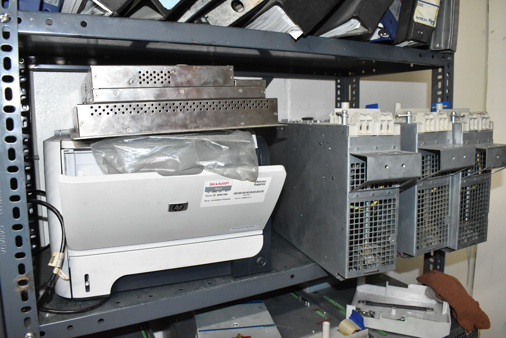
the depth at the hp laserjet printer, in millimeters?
approximately 713 millimetres
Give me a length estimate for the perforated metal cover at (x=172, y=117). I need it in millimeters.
approximately 324 millimetres
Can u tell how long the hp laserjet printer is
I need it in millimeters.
approximately 363 millimetres
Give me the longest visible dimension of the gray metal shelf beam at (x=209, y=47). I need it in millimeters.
approximately 800 millimetres
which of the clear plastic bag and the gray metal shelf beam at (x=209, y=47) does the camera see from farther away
the gray metal shelf beam
